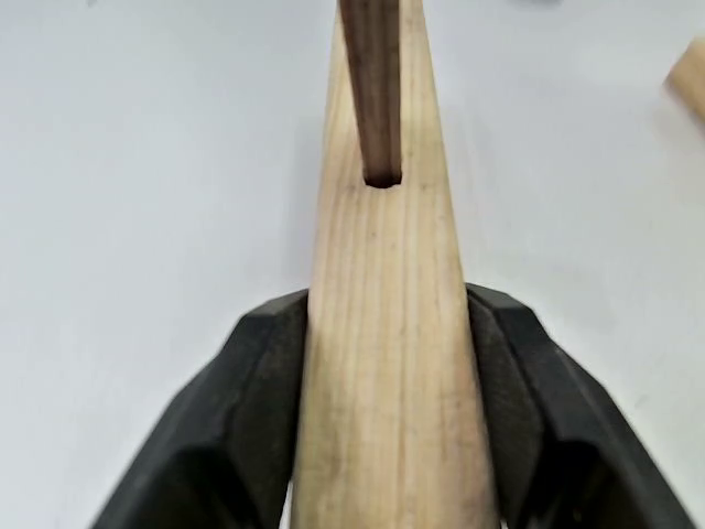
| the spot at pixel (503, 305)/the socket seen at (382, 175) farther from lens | The socket seen at (382, 175) |
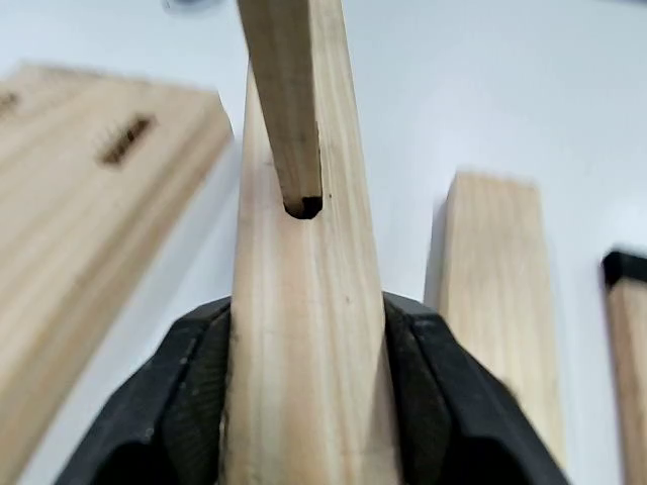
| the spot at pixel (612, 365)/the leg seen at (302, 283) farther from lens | The spot at pixel (612, 365) |
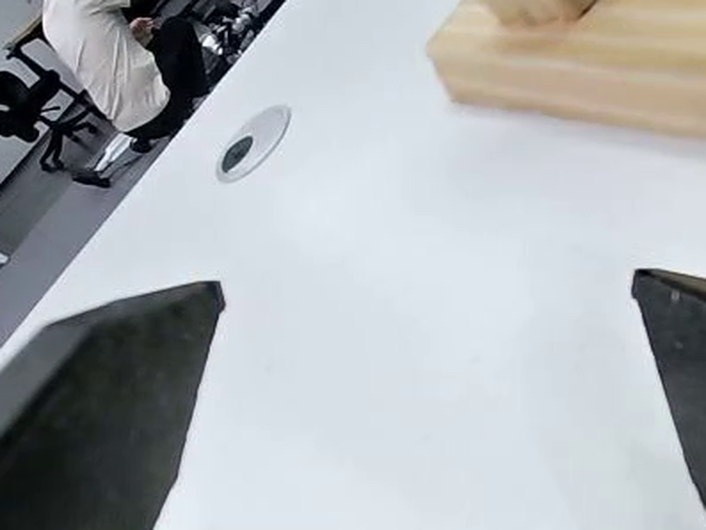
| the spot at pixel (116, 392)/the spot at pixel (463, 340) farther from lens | The spot at pixel (463, 340) |
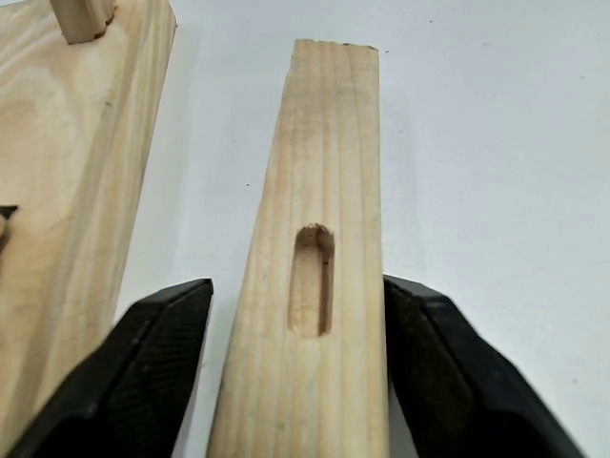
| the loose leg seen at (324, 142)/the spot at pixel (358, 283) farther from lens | The loose leg seen at (324, 142) |
